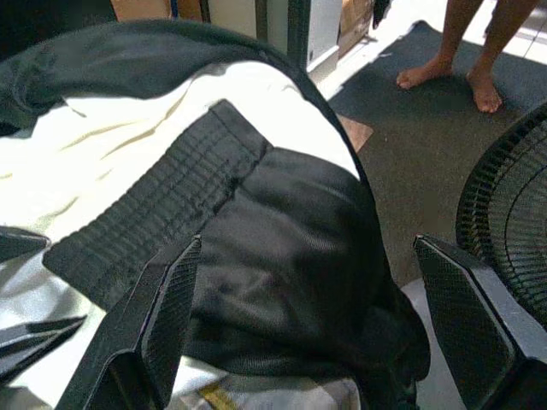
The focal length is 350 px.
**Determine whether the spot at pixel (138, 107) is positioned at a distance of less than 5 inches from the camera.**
no

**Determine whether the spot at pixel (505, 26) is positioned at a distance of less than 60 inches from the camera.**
yes

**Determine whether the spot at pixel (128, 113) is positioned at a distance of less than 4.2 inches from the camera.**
no

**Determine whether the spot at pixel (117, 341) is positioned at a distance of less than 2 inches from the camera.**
no

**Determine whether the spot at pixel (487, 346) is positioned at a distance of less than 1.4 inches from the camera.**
no

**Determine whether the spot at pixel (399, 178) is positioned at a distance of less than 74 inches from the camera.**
yes

